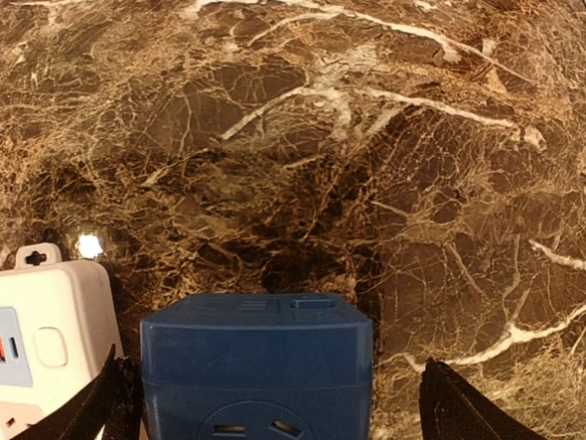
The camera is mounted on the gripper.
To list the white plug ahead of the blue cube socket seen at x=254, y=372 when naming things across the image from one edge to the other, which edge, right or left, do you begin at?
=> left
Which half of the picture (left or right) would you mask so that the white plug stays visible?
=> right
